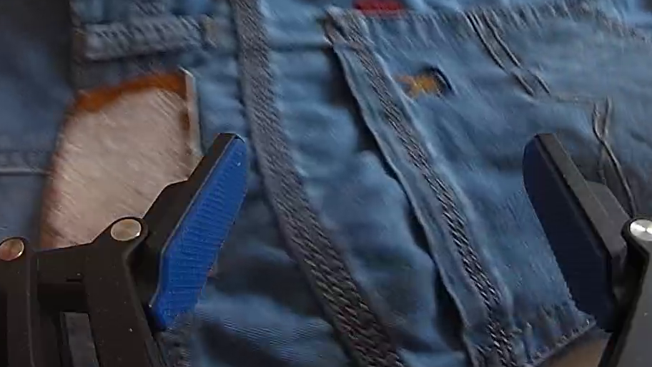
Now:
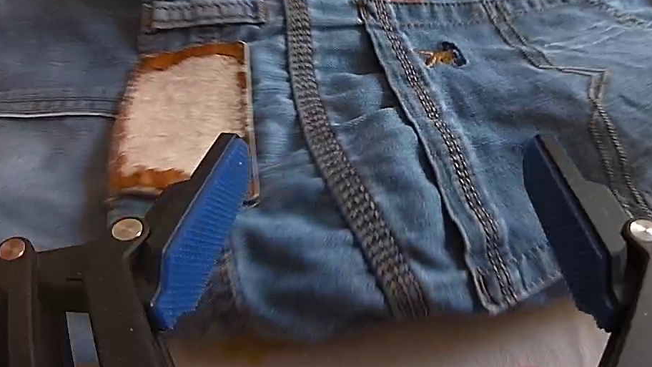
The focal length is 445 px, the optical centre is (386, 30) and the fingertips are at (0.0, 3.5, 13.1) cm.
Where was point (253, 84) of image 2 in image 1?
[200, 123]
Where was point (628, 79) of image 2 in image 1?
[633, 108]
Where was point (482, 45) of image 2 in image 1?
[471, 68]
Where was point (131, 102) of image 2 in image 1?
[63, 155]
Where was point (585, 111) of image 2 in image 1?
[592, 151]
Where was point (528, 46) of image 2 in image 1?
[522, 69]
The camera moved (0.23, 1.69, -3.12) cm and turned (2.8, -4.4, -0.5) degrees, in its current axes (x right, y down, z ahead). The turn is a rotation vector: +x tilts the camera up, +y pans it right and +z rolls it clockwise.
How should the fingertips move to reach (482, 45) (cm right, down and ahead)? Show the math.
In image 1: (471, 68)
Lens distortion: small
Corrected for the turn = (471, 68) rotated by (-2.8, 4.4, 0.5) degrees = (507, 92)
Shift in y = 92 - 45 = 47 px
Pixels from centre = 92 - 30 = 62 px
Depth = (focal length × move down - pixels from centre × move ahead) / shift = (445 × 1.69 - 62 × (-3.12)) / 47 = (752.05 - (-193.44)) / 47 = 945.49 / 47 = 20.1 cm
Right of the camera = (x - centre x) × depth / focal length = (482 - 386) × 20.1 / 445 = 4.3 cm
Down from the camera = (y - centre y) × depth / focal length = (45 - 30) × 20.1 / 445 = 0.7 cm
From the fingertips = (right, down, depth) - fingertips = (4.3, 0.7, 20.1) - (0.0, 3.5, 13.1) = (4.3, -2.8, 7.0) cm
Between the fingers? no
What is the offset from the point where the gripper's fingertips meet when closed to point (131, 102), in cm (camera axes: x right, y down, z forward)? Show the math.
In image 1: (63, 155)
Lens distortion: too large to triangulate
Depth ≈ 14.6 cm
Right of the camera ≈ -9.6 cm
Down from the camera ≈ 2.7 cm
From the fingertips = (right, down, depth) - fingertips = (-9.6, 2.7, 14.6) - (0.0, 3.5, 13.1) = (-9.6, -0.8, 1.5) cm
Between the fingers? no
